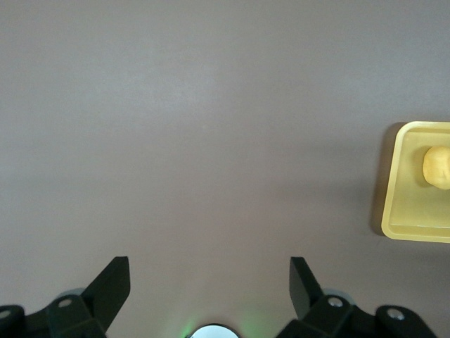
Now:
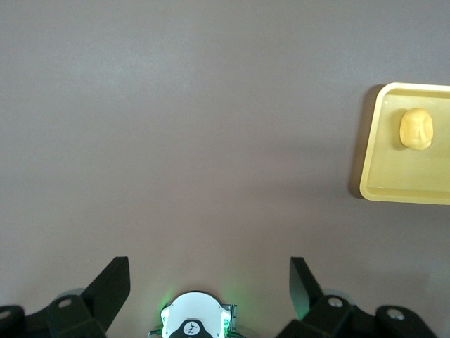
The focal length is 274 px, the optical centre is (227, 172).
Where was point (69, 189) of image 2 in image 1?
[97, 223]
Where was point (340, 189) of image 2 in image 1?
[361, 226]
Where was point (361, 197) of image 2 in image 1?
[382, 235]
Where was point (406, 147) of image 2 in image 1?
[429, 185]
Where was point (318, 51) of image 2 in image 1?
[335, 92]
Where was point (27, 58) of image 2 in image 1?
[63, 105]
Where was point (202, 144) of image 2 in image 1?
[221, 182]
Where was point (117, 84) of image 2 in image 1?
[142, 126]
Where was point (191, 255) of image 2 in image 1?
[211, 288]
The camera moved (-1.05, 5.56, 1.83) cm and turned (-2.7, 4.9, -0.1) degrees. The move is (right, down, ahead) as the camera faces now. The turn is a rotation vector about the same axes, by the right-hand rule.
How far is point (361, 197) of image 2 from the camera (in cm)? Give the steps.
Same point in image 1: (382, 235)
Lens distortion: small
Without the rotation = (382, 235) rotated by (2.7, -4.9, 0.1) degrees = (351, 219)
Disparity in y = 219 - 197 = 22 px
Pixels from centre = 219 - 172 = 47 px
Depth = (focal length * move down - pixels from centre * move ahead) / disparity = (274 * 5.56 - 47 * 1.83) / 22 = (1523.44 - 86.01) / 22 = 1437.43 / 22 = 65.3 cm
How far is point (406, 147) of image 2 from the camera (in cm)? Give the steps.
Same point in image 1: (429, 185)
Lens distortion: small
Without the rotation = (429, 185) rotated by (2.7, -4.9, 0.1) degrees = (395, 172)
Disparity in y = 172 - 147 = 25 px
Pixels from centre = 172 - 172 = 0 px
Depth = (focal length * move down - pixels from centre * move ahead) / disparity = (274 * 5.56 - 0 * 1.83) / 25 = (1523.44 - 0) / 25 = 1523.44 / 25 = 60.9 cm
